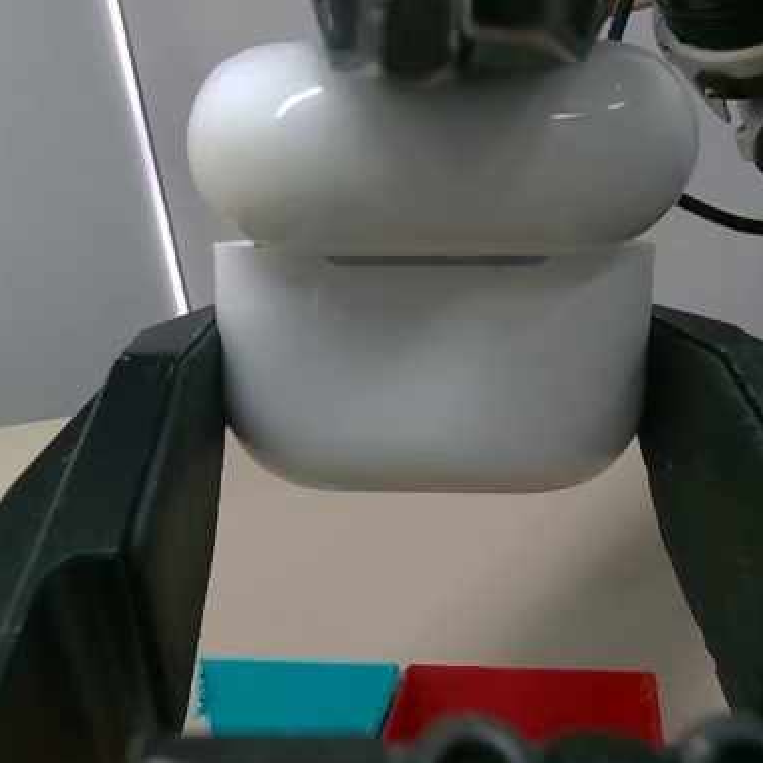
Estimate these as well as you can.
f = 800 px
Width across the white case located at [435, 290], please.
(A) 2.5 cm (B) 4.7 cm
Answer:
B
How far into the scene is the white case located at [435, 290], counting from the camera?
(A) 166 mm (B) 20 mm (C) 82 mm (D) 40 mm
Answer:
C
